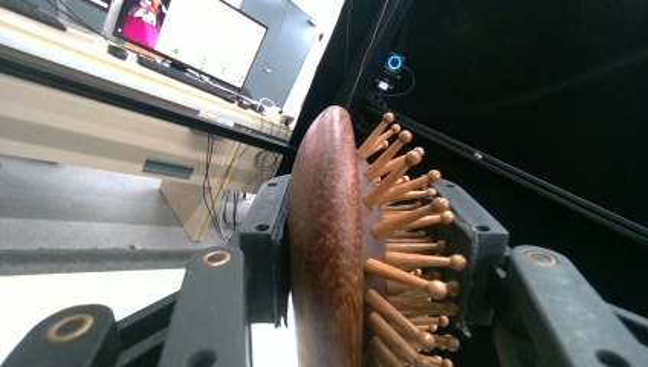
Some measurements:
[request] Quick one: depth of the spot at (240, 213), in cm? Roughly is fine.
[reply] About 207 cm.
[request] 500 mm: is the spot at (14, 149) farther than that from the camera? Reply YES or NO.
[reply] YES.
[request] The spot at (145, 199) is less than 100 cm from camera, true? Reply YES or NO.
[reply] NO.
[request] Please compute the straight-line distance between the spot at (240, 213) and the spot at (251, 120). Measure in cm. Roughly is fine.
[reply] About 71 cm.
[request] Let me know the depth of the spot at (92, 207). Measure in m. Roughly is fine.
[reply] About 1.57 m.
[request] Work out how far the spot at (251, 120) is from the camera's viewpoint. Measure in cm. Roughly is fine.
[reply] About 158 cm.
